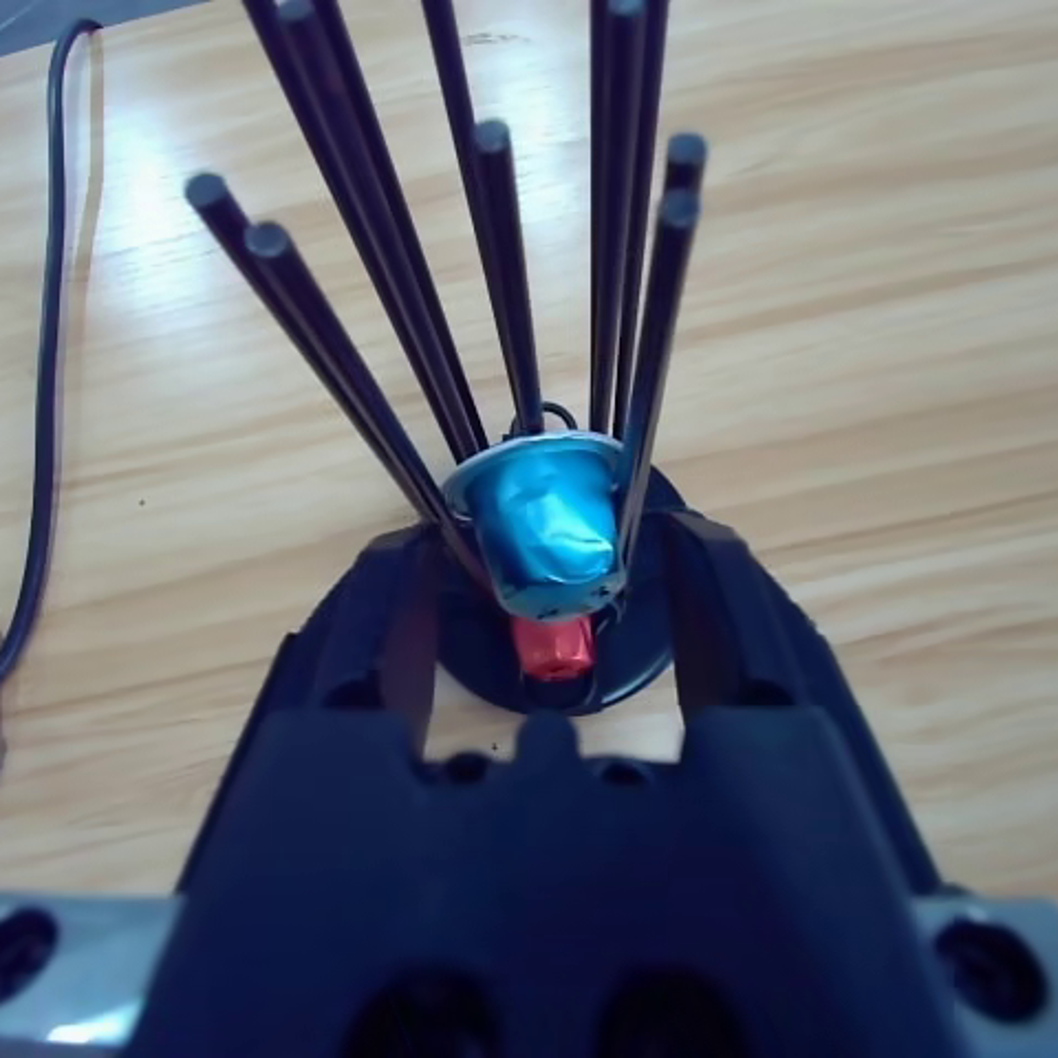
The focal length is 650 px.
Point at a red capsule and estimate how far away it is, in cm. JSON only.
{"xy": [549, 644], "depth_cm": 20.4}
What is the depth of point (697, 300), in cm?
28.2
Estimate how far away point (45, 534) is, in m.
0.265
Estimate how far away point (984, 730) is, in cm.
23.0
